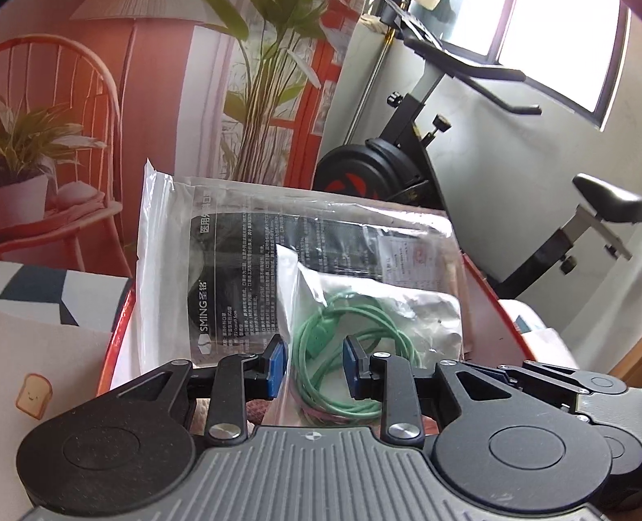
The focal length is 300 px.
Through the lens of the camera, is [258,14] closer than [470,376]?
No

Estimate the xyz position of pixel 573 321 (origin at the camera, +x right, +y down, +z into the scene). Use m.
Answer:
(0.919, 0.210, 0.803)

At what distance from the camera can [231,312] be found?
0.189 meters

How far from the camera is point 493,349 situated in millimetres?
243

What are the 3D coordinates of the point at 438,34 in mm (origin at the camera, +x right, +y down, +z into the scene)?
(540, -1031, 1016)

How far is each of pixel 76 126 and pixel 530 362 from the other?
0.656 meters

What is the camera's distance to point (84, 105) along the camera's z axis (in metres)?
0.336

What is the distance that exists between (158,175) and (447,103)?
3.671 ft

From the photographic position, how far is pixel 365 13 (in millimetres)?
928

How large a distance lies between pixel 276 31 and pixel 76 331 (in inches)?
24.10

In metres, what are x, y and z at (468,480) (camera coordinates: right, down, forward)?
(0.028, 0.041, 0.041)

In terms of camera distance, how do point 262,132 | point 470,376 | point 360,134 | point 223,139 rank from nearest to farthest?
point 470,376, point 223,139, point 262,132, point 360,134

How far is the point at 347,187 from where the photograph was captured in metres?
1.053

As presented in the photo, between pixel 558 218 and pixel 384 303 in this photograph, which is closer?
pixel 384 303

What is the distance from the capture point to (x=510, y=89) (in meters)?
0.781

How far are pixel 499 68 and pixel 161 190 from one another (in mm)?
640

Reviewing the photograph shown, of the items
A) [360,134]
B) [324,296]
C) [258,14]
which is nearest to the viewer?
[324,296]

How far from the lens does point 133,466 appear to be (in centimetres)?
4.0

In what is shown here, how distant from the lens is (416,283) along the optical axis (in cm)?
25.2

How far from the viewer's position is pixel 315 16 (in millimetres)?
497

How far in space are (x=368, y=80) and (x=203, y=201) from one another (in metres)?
1.202

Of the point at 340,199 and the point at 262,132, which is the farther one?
the point at 262,132

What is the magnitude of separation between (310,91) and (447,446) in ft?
2.395
